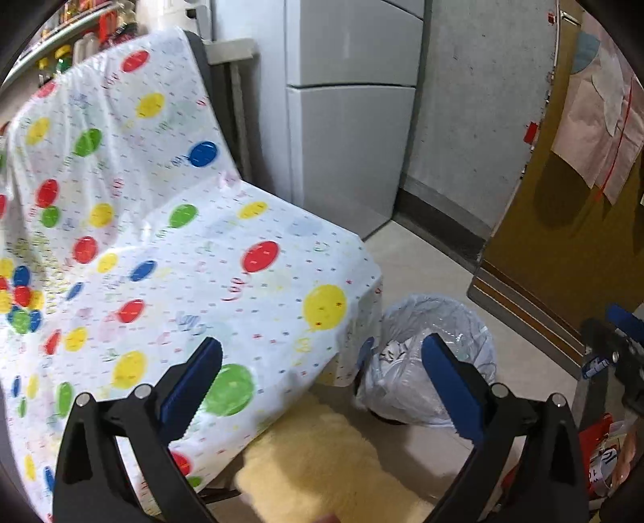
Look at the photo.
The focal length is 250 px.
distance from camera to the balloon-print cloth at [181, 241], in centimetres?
32.0 cm
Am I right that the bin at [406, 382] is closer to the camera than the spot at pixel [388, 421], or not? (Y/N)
Y
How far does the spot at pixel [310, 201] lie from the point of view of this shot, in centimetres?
62.4 cm
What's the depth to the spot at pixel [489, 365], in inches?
15.2 in
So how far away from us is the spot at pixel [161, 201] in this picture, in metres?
0.343 m
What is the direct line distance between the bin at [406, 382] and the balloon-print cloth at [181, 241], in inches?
18.2 in
